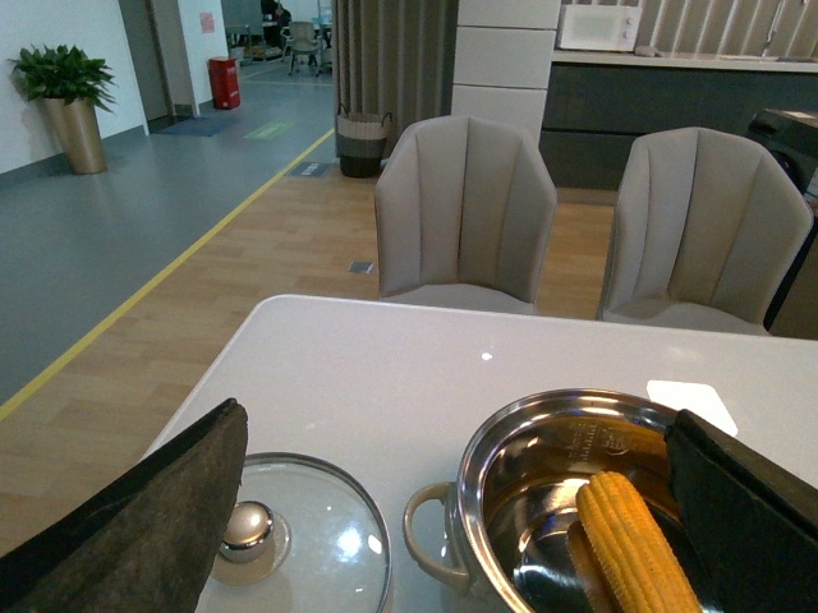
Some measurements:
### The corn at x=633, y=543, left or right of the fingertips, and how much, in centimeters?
Relative to the jaws, the side-to-side position of the corn at x=633, y=543 is 14.0 centimeters to the right.

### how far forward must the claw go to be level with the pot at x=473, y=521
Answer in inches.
The approach depth from the fingertips to the pot at x=473, y=521 is about 5.9 inches.

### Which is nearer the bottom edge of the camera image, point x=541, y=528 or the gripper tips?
Point x=541, y=528 is closer to the bottom edge than the gripper tips.

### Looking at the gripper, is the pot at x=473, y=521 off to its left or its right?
Relative to the end effector, the pot at x=473, y=521 falls on the right.

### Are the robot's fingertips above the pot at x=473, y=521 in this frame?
Yes.

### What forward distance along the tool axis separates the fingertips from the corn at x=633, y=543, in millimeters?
The along-axis distance from the fingertips to the corn at x=633, y=543 works out to 135 millimeters.

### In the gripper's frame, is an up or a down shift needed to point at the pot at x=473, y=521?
To aim directly at the pot at x=473, y=521, the end effector must shift, in its own frame, down.

